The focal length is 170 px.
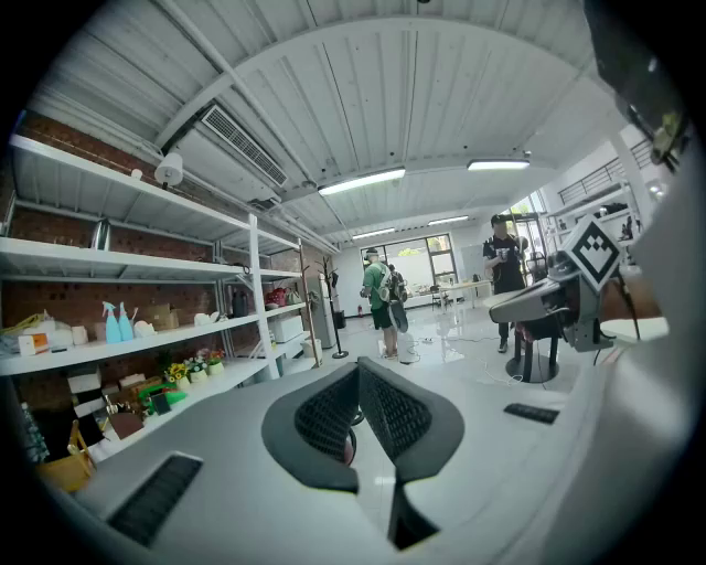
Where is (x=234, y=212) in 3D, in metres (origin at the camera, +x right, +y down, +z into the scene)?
(-1.637, -0.939, 1.871)

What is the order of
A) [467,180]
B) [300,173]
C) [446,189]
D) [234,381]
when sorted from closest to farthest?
[234,381] < [300,173] < [467,180] < [446,189]

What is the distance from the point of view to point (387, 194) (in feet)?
10.33

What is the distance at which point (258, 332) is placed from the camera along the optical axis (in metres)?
2.04

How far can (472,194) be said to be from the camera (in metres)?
3.35

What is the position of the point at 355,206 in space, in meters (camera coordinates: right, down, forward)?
(0.018, -1.642, 3.467)

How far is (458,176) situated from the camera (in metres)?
2.58

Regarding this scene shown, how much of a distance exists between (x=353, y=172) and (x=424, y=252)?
12.977ft

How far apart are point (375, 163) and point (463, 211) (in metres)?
3.40

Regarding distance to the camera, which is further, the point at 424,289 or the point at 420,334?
the point at 424,289

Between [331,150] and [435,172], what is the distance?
189.4cm

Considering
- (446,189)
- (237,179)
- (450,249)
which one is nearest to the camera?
(237,179)

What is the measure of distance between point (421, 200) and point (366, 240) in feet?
7.87

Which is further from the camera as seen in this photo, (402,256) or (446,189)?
(402,256)

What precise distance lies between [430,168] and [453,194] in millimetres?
1872

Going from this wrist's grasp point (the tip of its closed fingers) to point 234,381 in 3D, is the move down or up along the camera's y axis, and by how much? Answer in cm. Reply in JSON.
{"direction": "down", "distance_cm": 66.5}

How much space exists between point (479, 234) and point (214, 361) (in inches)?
283.12

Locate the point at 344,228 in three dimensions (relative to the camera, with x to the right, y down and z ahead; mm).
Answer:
(-266, -1367, 4199)

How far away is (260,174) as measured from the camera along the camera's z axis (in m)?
1.62

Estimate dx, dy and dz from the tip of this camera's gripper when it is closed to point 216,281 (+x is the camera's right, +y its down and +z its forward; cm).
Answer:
(-148.7, -4.7, 136.9)

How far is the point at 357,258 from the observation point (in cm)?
566.6

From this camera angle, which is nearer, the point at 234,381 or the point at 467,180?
the point at 234,381

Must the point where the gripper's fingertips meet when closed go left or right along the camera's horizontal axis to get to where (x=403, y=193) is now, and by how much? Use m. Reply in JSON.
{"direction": "right", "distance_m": 0.996}

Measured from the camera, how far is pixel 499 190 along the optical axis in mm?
3065

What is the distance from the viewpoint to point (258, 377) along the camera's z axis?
1494 millimetres

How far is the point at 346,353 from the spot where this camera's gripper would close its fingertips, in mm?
2879

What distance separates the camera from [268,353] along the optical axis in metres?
1.36
